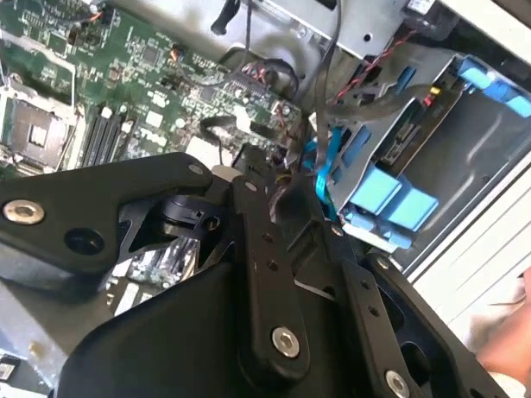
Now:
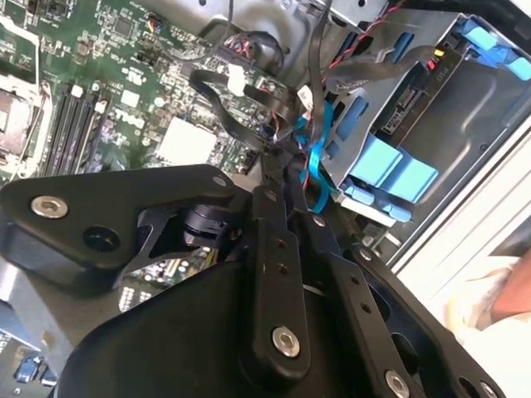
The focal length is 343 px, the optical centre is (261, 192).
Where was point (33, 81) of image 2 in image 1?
[69, 103]
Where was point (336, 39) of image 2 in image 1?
[347, 68]
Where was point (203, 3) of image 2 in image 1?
[223, 33]
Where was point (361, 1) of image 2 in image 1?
[366, 36]
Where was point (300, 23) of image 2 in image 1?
[315, 51]
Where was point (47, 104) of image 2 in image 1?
[80, 123]
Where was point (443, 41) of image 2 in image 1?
[440, 79]
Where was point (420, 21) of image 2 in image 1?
[422, 57]
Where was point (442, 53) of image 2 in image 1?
[438, 91]
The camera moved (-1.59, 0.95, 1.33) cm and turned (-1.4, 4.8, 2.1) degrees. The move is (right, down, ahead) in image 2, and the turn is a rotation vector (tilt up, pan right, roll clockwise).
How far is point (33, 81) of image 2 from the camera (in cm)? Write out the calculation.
In image 1: (69, 103)
Lens distortion: small
Corrected for the turn = (69, 103) rotated by (1.4, -4.8, -2.1) degrees = (24, 97)
Shift in y = 97 - 81 = 16 px
Pixels from centre = 97 - 192 = -95 px
Depth = (focal length * move down - pixels from centre * move ahead) / shift = (343 * 0.95 - (-95) * 1.33) / 16 = (325.85 - (-126.35)) / 16 = 452.2 / 16 = 28.3 cm
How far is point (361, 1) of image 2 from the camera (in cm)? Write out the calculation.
In image 1: (366, 36)
Lens distortion: small
Corrected for the turn = (366, 36) rotated by (1.4, -4.8, -2.1) degrees = (330, 26)
Shift in x = 330 - 361 = -31 px
Pixels from centre = 330 - 261 = 69 px
Depth = (focal length * move right - pixels from centre * move ahead) / shift = (343 * (-1.59) - 69 * 1.33) / (-31) = (-545.37 - 91.77) / (-31) = -637.14 / (-31) = 20.6 cm
